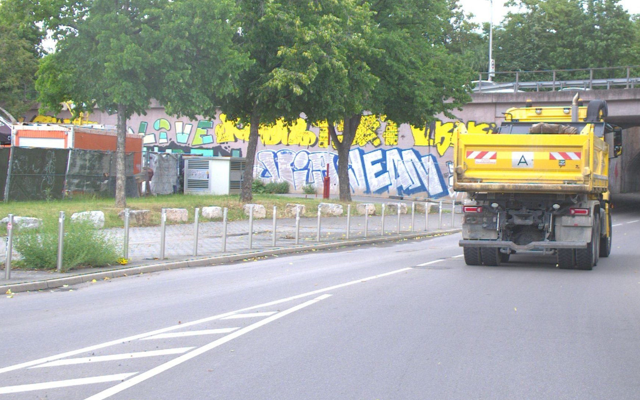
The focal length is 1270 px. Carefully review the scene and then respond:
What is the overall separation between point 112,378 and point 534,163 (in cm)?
1420

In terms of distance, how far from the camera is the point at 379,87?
1739 inches

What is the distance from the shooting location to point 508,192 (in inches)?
904

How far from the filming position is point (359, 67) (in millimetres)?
43664

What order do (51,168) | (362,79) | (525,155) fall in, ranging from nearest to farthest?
1. (525,155)
2. (51,168)
3. (362,79)

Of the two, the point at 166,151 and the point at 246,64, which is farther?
the point at 166,151

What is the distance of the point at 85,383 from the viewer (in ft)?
31.1

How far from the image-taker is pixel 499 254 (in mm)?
23822

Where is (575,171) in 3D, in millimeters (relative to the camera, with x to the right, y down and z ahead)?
(4581, -503, 22693)

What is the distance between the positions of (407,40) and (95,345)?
37.3m

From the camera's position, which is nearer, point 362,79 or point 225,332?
point 225,332

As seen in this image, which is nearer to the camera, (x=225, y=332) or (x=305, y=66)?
(x=225, y=332)

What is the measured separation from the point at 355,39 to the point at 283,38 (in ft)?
8.05

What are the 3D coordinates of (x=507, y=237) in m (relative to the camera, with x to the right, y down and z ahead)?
(3.46, 0.70, 23.35)

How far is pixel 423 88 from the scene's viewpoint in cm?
4864

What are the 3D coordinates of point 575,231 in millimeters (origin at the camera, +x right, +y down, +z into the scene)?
(4703, 569, 23308)

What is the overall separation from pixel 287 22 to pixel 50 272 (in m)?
23.1

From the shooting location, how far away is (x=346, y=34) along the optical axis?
41602mm

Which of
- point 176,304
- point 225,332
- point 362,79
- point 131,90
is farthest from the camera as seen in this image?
point 362,79

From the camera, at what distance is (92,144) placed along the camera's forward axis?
4600cm

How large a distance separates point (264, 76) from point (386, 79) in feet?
14.2

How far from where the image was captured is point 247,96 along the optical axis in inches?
1669

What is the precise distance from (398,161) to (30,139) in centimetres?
2473
